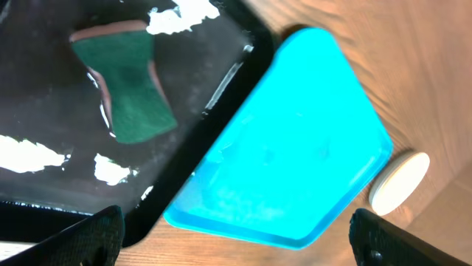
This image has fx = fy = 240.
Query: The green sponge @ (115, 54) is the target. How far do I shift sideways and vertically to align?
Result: 86 mm left, 48 mm up.
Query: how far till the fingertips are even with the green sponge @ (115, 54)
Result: 107 mm.
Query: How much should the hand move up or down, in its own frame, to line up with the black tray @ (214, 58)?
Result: 34 mm up.
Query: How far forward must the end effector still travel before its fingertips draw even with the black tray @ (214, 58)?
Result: 174 mm.
